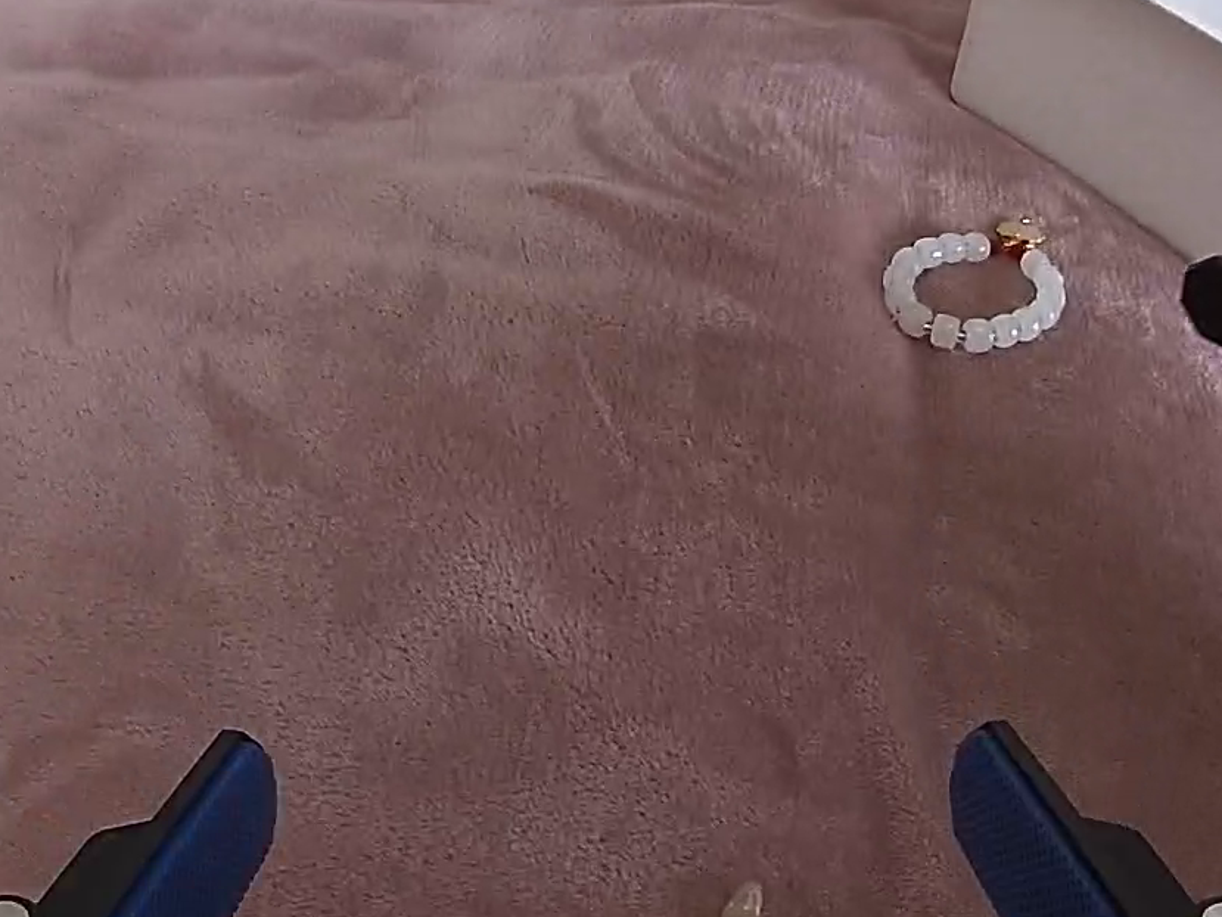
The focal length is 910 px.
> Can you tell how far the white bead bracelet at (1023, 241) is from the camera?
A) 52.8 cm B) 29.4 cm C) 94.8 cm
B
